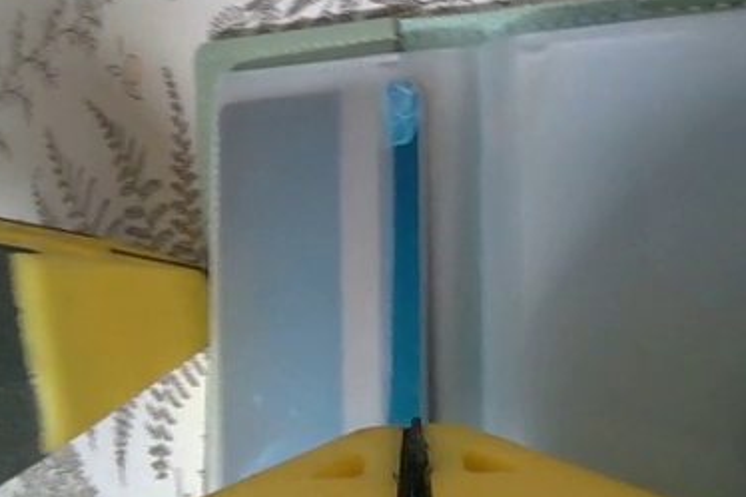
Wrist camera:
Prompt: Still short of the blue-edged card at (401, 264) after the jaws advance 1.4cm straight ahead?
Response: Yes.

